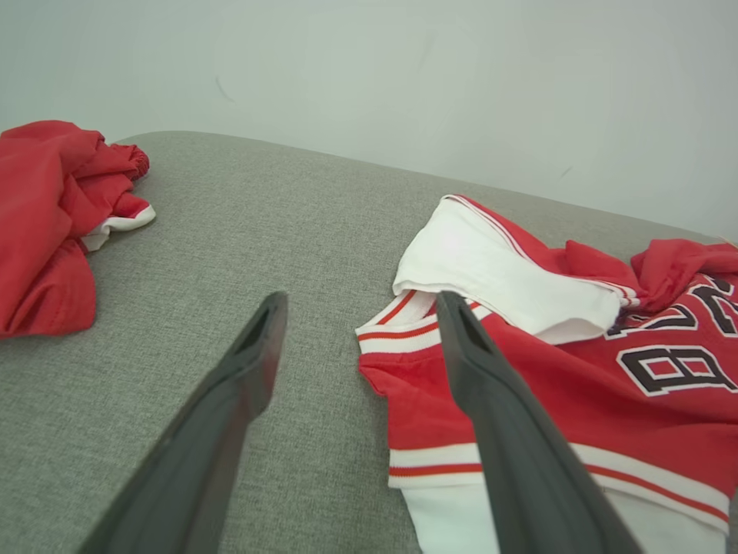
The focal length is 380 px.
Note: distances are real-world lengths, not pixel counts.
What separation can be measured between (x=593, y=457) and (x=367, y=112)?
1.810ft

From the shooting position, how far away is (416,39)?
53.3 cm

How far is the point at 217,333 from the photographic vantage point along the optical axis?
0.640 ft

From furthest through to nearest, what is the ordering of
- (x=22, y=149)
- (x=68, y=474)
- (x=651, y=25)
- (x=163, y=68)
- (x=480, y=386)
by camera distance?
(x=163, y=68) > (x=651, y=25) > (x=22, y=149) > (x=68, y=474) > (x=480, y=386)

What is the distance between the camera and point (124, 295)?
8.14 inches

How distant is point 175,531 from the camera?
2.10 inches

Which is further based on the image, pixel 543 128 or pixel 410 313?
pixel 543 128

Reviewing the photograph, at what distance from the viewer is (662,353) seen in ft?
0.637

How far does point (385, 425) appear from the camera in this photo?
17.1 centimetres

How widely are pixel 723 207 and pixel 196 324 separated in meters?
0.796

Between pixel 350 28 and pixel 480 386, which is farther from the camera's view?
pixel 350 28

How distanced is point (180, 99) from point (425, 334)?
2.019ft

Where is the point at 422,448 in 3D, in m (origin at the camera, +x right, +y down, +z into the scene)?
(0.023, 0.073, 0.157)

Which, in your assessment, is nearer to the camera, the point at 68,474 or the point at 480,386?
the point at 480,386

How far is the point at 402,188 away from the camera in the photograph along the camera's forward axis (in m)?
0.380

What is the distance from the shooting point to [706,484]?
16.0 centimetres

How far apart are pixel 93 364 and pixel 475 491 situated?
186mm

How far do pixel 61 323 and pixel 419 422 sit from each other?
178 millimetres

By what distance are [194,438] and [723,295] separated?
1.068 feet

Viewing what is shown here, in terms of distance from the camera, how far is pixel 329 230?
283 millimetres

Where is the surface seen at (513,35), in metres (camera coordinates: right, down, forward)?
(0.197, -0.330, 0.519)

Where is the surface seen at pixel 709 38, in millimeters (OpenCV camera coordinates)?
(457, -320, 495)

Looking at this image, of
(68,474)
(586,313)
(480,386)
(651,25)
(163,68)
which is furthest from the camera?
(163,68)
